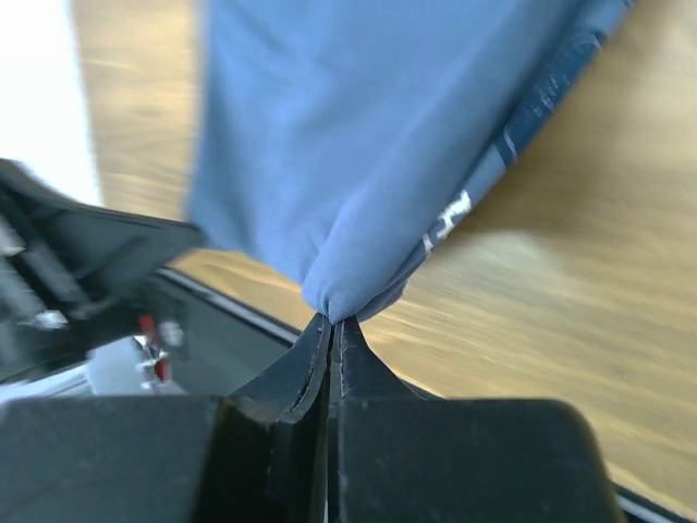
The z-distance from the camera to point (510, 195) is 20 centimeters.
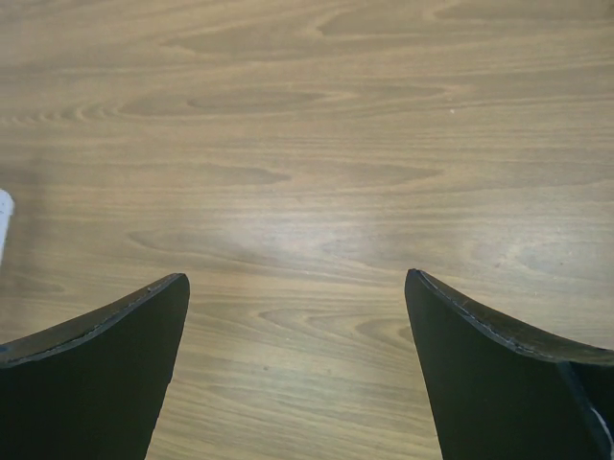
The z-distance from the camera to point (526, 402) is 7 centimeters.
